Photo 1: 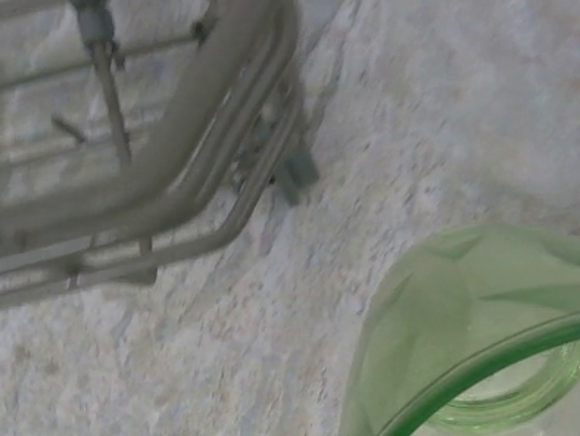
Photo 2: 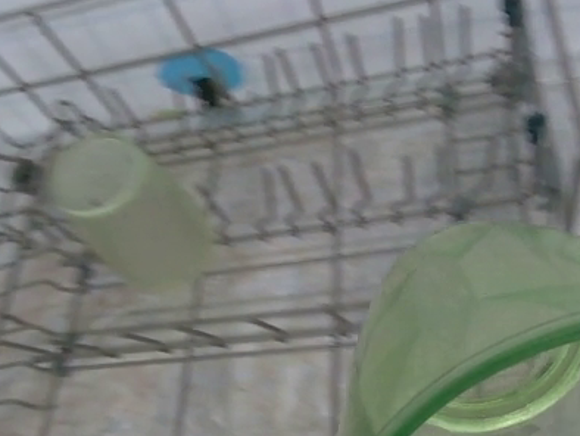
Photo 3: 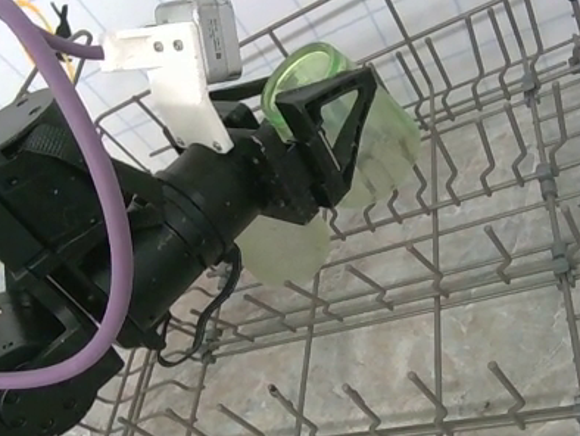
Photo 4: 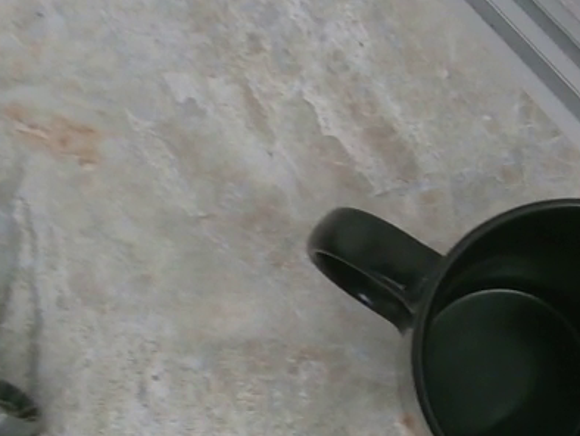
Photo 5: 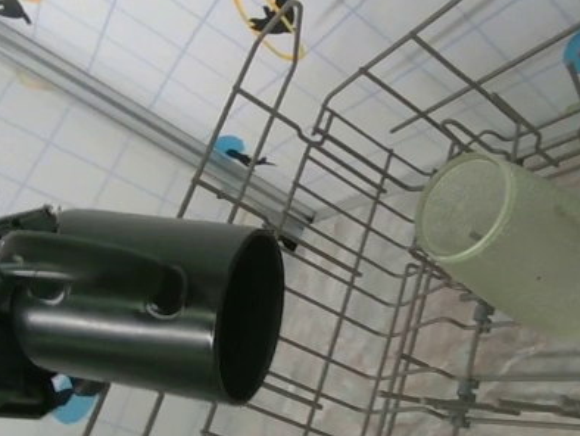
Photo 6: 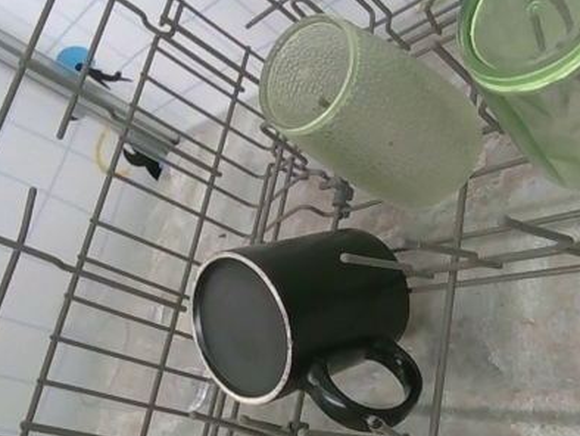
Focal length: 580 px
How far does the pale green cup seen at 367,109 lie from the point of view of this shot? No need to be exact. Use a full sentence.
The range from the camera to the pale green cup seen at 367,109 is 0.27 metres.
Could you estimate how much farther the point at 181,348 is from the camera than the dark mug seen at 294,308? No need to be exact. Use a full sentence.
In this image, the point at 181,348 is behind the dark mug seen at 294,308 by roughly 0.32 metres.
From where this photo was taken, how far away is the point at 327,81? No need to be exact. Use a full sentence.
From where the picture was taken, the point at 327,81 is about 0.27 metres away.
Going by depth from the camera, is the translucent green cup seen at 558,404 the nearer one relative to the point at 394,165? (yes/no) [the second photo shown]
Yes.
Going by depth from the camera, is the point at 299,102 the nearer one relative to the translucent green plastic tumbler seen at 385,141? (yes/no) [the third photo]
Yes.
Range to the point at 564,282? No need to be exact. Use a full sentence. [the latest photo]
The camera sees the point at 564,282 at a depth of 0.30 metres.
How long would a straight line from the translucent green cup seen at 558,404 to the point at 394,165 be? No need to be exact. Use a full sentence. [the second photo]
In the real scene, the translucent green cup seen at 558,404 and the point at 394,165 are separated by 0.34 metres, point to point.
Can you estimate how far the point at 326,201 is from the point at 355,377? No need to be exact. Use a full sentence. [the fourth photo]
Between the point at 355,377 and the point at 326,201, the distance is 0.08 metres.
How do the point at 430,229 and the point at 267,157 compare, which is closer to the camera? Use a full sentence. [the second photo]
Out of the point at 430,229 and the point at 267,157, closest to the camera is the point at 430,229.
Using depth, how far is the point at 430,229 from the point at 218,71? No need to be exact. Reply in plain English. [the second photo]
Straight-line distance, the point at 430,229 to the point at 218,71: 0.28 metres.
